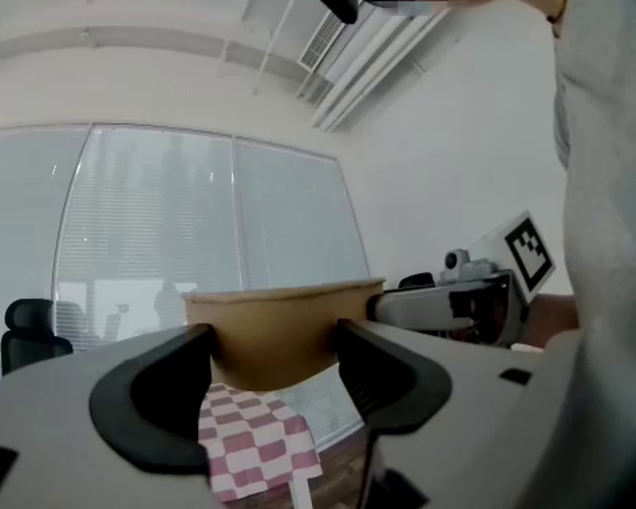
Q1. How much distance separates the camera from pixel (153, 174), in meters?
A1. about 0.911 m

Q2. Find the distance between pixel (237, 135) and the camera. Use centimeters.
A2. about 129.7 cm

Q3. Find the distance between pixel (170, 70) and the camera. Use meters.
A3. about 1.032 m

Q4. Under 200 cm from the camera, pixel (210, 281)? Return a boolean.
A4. true

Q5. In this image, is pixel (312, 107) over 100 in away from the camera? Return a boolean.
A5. false

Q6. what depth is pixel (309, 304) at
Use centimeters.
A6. about 8.8 cm

